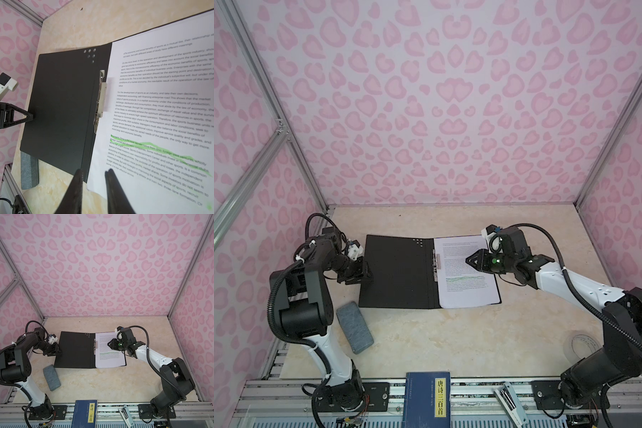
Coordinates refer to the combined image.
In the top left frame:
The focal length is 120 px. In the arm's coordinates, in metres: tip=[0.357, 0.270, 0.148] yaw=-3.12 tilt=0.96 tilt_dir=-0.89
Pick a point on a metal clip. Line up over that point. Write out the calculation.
Metal clip: at (100, 103)
Where the gripper would land: (147, 155)
Error right in the picture ≈ -0.089 m
Error up in the picture ≈ 0.096 m
Picture right, in the arm's axes = (cos(yaw), sin(yaw)) = (cos(-3.12), sin(-3.12)) = (-1.000, -0.022)
Picture up, in the arm's axes = (-sin(yaw), cos(yaw)) = (0.022, -1.000)
Move = error right × picture right + error up × picture up = -0.089 × (-1.000, -0.022) + 0.096 × (0.022, -1.000) = (0.091, -0.094) m
Goal = tip + move = (0.357, 0.270) + (0.091, -0.094) = (0.448, 0.176) m
Distance to move = √(0.091² + (-0.094)²) = 0.131 m
Lined up to begin with (within 0.02 m)? 0.131 ≥ 0.02, so no
